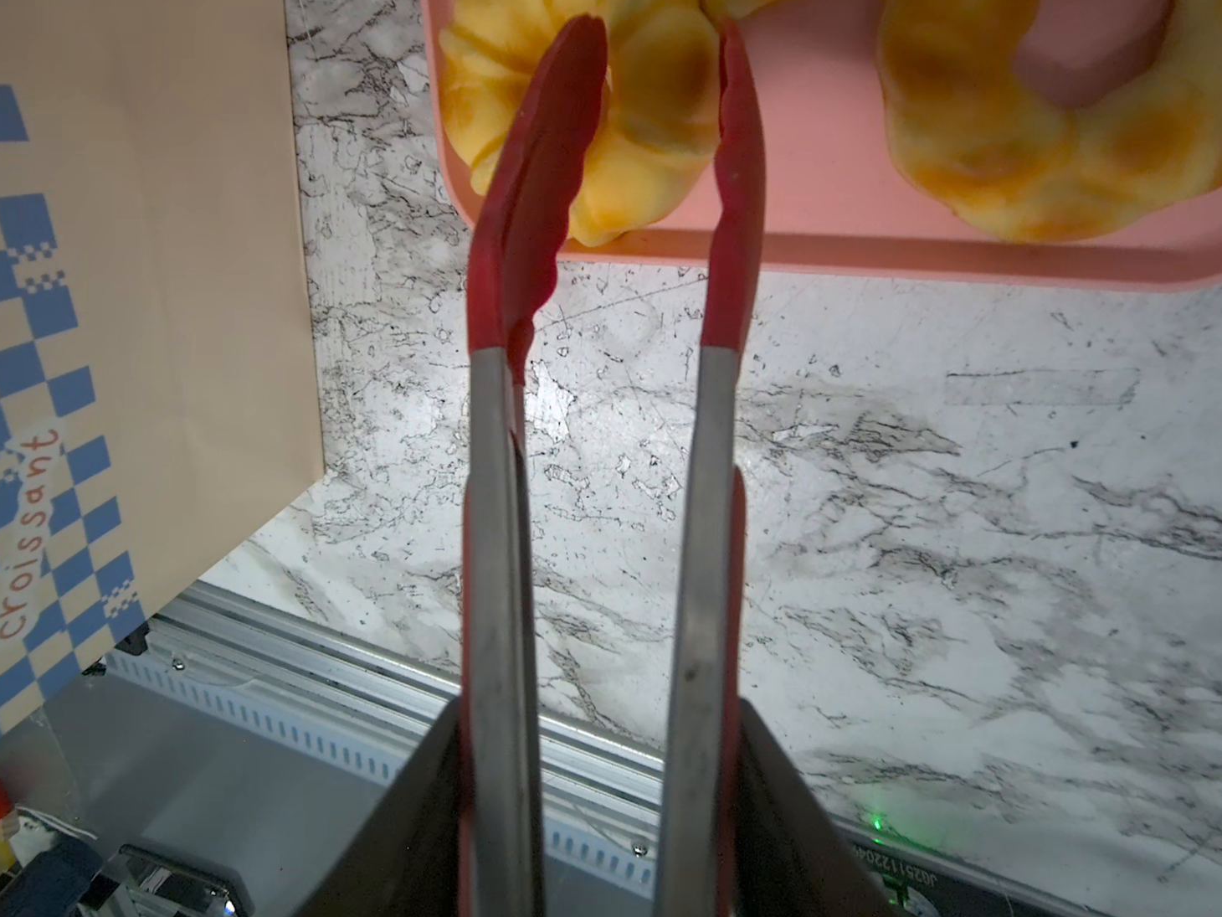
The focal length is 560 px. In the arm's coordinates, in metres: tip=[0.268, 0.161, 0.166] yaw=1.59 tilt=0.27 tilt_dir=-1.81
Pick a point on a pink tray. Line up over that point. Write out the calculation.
Pink tray: at (850, 221)
Spot straight below the gripper: (595, 730)
Offset right in the image ≈ 0.051 m
Offset up in the image ≈ 0.064 m
Image right, in the arm's axes = (cos(yaw), sin(yaw)) = (cos(1.59), sin(1.59)) = (-0.019, 1.000)
Image up, in the arm's axes = (-sin(yaw), cos(yaw)) = (-1.000, -0.019)
Move = offset right × image right + offset up × image up = 0.051 × (-0.019, 1.000) + 0.064 × (-1.000, -0.019) = (-0.065, 0.050) m
Target = tip + move = (0.268, 0.161) + (-0.065, 0.050) = (0.203, 0.211) m
Length of the move = √((-0.065)² + 0.050²) = 0.082 m
Lined up before the move (within 0.02 m)? 0.082 ≥ 0.02, so no
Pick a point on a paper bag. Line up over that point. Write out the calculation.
Paper bag: at (69, 378)
Spot straight below the gripper: (595, 730)
Offset right in the image ≈ -0.173 m
Offset up in the image ≈ 0.027 m
Image right, in the arm's axes = (cos(yaw), sin(yaw)) = (cos(1.59), sin(1.59)) = (-0.019, 1.000)
Image up, in the arm's axes = (-sin(yaw), cos(yaw)) = (-1.000, -0.019)
Move = offset right × image right + offset up × image up = -0.173 × (-0.019, 1.000) + 0.027 × (-1.000, -0.019) = (-0.024, -0.174) m
Target = tip + move = (0.268, 0.161) + (-0.024, -0.174) = (0.244, -0.013) m
Length of the move = √((-0.024)² + (-0.174)²) = 0.176 m
Lined up before the move (within 0.02 m)? 0.176 ≥ 0.02, so no
